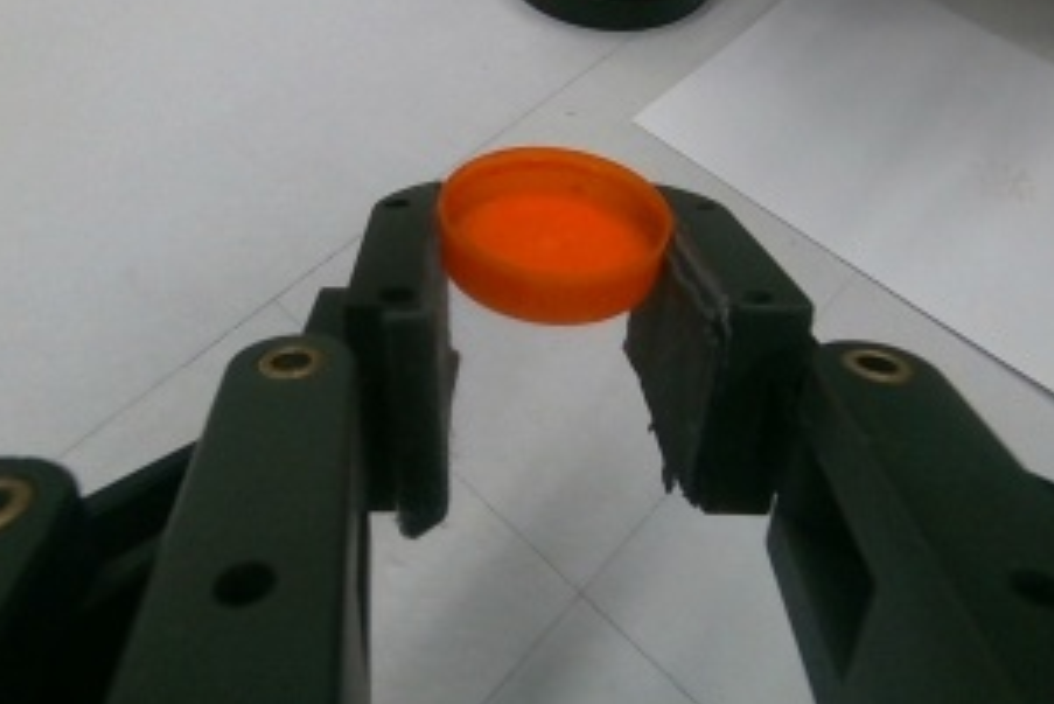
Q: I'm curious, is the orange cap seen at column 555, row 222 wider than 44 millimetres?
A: no
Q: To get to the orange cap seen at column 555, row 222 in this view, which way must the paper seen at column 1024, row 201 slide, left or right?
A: left
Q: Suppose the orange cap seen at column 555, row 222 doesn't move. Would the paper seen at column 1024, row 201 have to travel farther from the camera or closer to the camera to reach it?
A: closer
